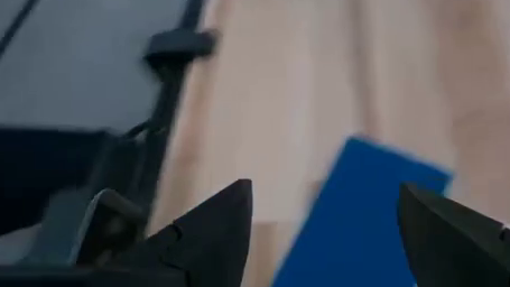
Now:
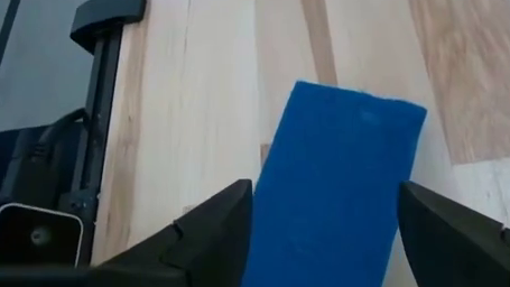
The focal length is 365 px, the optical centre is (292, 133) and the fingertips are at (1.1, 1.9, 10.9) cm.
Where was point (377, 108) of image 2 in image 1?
[409, 168]
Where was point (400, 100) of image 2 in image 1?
[431, 166]
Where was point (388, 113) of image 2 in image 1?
[418, 174]
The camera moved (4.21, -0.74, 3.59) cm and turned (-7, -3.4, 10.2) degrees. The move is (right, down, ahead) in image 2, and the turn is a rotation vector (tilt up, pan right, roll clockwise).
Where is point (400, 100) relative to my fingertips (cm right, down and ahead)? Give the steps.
Match in image 1: (431, 166)
Lens distortion: small
With the camera's turn undone = (431, 166) rotated by (7, 3.4, -10.2) degrees = (456, 94)
Shift in x = 456 - 400 = 56 px
Pixels from centre = 456 - 292 = 164 px
Depth = (focal length * move right - pixels from centre * move ahead) / shift = (365 * 4.21 - 164 * 3.59) / 56 = (1536.65 - 588.76) / 56 = 947.89 / 56 = 16.9 cm
Right of the camera = (x - centre x) * depth / focal length = (400 - 292) * 16.9 / 365 = 5.0 cm
Down from the camera = (y - centre y) * depth / focal length = (100 - 133) * 16.9 / 365 = -1.5 cm
From the fingertips = (right, down, depth) - fingertips = (5.0, -1.5, 16.9) - (1.1, 1.9, 10.9) = (3.9, -3.4, 6.0) cm
Between the fingers? no
